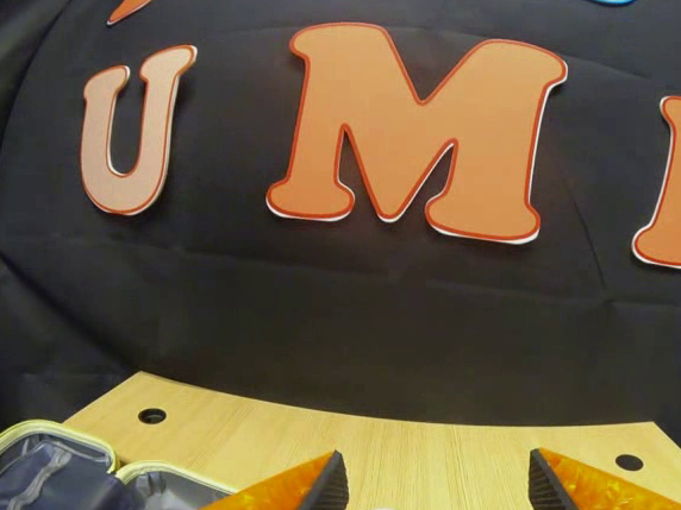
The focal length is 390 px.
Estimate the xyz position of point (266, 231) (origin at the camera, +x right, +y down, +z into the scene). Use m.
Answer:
(-0.106, -0.039, 0.538)

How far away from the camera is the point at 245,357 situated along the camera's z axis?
635 millimetres

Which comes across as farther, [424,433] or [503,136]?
[424,433]

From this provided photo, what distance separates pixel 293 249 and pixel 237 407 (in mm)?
371

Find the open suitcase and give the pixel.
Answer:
(45, 482)

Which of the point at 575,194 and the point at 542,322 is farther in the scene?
the point at 542,322

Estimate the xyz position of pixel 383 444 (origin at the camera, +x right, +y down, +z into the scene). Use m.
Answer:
(0.058, 0.349, 0.557)

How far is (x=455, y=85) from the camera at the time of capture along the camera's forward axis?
42.2 cm

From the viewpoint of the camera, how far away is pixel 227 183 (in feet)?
1.731

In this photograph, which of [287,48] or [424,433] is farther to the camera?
[424,433]

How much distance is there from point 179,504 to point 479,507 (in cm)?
40.6

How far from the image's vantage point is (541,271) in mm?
473

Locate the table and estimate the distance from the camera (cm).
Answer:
[450, 470], 48.0 cm

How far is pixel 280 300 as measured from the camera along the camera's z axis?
57.4cm

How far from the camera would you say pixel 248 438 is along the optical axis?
56.5 centimetres

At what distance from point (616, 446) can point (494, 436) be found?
0.784 feet

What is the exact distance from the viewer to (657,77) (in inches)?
13.84

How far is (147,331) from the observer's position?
2.164 feet

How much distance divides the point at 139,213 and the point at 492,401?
2.256 ft
